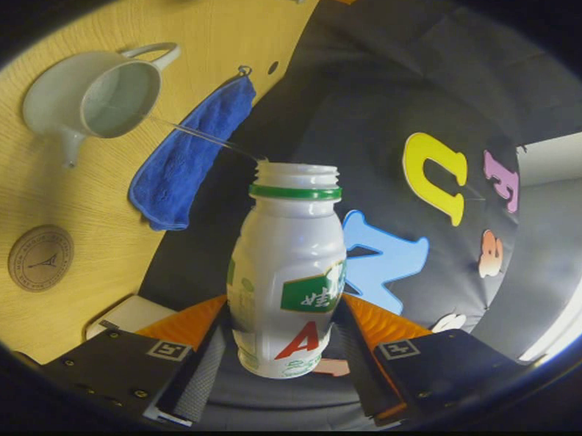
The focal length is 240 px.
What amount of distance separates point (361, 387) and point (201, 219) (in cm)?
50.7

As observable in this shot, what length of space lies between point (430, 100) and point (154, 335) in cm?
94.8

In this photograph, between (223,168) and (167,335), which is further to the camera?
(223,168)

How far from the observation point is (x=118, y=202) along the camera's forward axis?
281 mm

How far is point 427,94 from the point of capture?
643 millimetres

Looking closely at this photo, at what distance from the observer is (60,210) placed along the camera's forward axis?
17.6cm

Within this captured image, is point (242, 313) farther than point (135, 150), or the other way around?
point (135, 150)

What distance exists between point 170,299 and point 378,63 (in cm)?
100.6

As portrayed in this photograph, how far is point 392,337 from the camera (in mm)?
88

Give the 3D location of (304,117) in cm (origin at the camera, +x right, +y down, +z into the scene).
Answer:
(4.7, -33.4, 65.8)

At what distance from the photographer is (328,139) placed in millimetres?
665

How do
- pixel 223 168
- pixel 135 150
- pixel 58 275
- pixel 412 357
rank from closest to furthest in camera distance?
pixel 412 357, pixel 58 275, pixel 135 150, pixel 223 168

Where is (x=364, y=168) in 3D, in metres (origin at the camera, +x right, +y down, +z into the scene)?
(0.216, -0.163, 0.667)

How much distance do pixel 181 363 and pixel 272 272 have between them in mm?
54

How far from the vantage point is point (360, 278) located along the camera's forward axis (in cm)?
56.9

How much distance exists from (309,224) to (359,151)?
64.4 centimetres

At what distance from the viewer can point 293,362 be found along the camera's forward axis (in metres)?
0.114

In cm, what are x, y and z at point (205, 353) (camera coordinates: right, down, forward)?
(-3.3, 6.3, 8.0)

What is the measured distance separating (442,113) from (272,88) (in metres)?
0.588

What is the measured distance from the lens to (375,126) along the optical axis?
0.662m

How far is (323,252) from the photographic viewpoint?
3.94 inches

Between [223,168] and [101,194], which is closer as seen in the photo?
[101,194]

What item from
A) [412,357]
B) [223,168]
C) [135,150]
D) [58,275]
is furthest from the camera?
[223,168]
